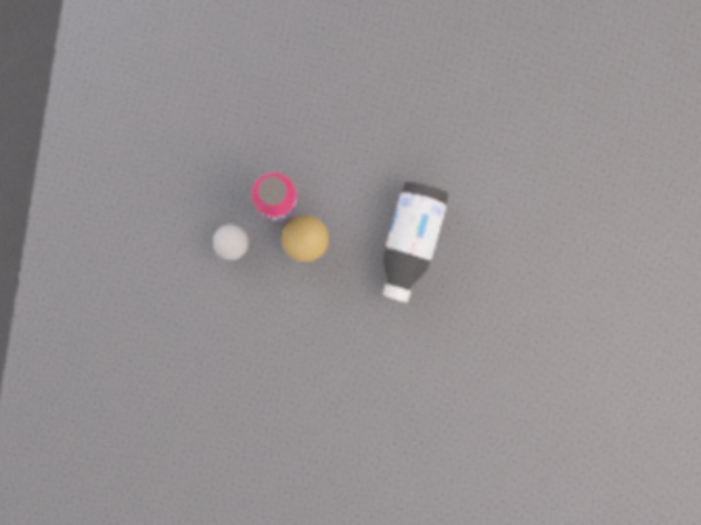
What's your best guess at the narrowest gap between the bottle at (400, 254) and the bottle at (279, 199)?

~12 centimeters.

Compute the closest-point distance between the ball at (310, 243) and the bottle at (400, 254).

~7 centimeters.

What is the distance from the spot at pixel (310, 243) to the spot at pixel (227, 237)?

~10 centimeters.

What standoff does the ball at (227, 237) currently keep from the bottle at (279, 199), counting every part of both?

~3 centimeters.

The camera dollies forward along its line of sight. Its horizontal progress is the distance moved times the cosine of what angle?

~87 deg.

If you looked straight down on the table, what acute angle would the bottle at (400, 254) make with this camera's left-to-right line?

~73 deg.

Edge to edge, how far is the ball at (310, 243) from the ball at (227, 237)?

~4 centimeters.

